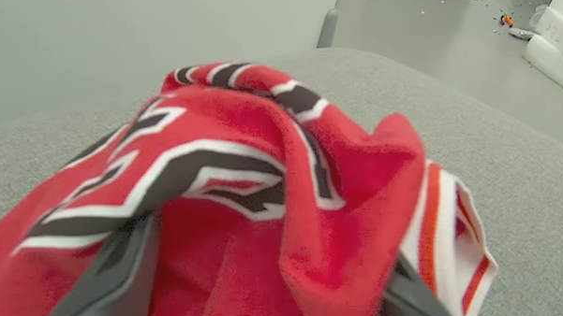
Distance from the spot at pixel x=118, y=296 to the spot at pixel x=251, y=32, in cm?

About 83.9 centimetres, straight-line.

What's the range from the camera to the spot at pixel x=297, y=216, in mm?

It's 84 millimetres away.

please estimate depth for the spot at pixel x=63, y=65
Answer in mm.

612 millimetres from the camera.

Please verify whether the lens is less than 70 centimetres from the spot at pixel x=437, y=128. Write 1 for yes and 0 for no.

1

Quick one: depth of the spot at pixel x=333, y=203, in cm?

About 9.2 centimetres.

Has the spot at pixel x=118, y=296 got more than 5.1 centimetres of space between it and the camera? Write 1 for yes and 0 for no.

1

